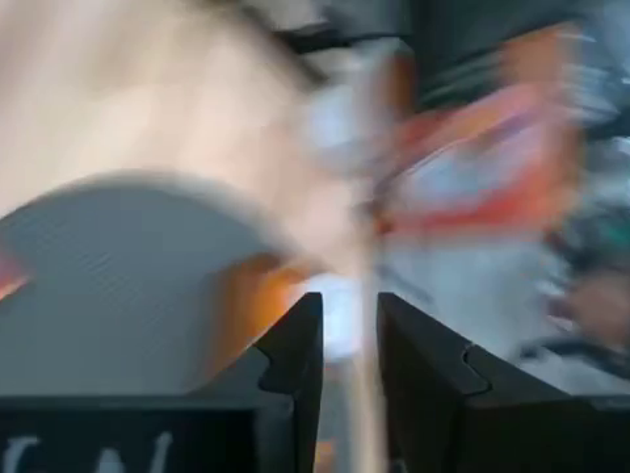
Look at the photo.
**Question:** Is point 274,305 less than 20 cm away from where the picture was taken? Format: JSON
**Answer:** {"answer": false}

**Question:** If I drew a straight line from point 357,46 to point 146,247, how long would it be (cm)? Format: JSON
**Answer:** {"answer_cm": 41.5}

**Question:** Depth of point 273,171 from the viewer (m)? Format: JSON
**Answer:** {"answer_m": 0.536}

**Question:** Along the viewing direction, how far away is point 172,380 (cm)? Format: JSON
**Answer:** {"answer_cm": 31.6}

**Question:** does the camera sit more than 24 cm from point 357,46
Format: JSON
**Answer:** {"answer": true}

